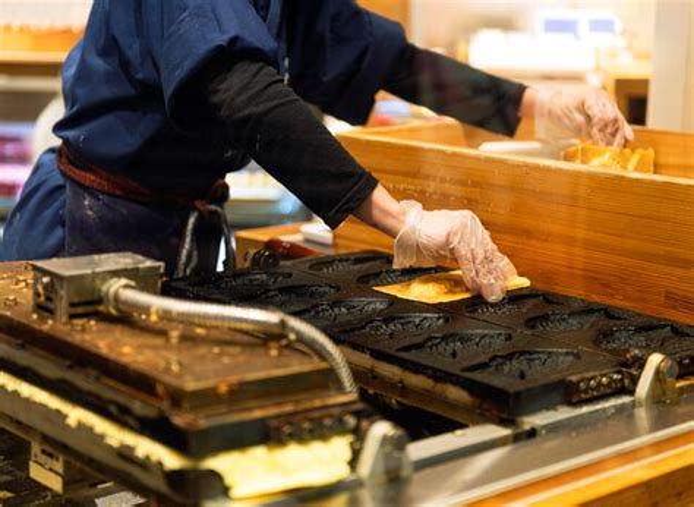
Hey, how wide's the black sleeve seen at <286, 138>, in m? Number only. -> 0.10
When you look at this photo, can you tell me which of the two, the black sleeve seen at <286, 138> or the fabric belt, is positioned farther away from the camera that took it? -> fabric belt
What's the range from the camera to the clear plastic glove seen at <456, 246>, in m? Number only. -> 2.53
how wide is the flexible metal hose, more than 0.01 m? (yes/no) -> Yes.
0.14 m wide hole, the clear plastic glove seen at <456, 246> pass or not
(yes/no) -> Yes.
